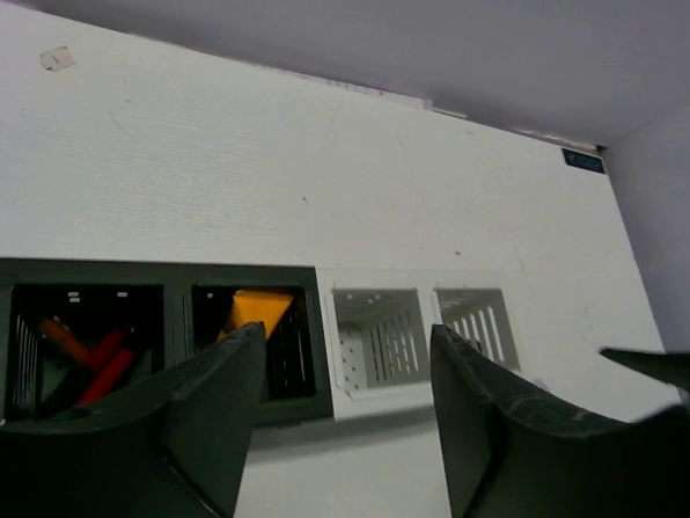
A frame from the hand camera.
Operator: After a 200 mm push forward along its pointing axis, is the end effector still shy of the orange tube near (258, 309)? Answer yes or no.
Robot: no
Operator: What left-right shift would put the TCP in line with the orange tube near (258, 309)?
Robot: 2.6 in left
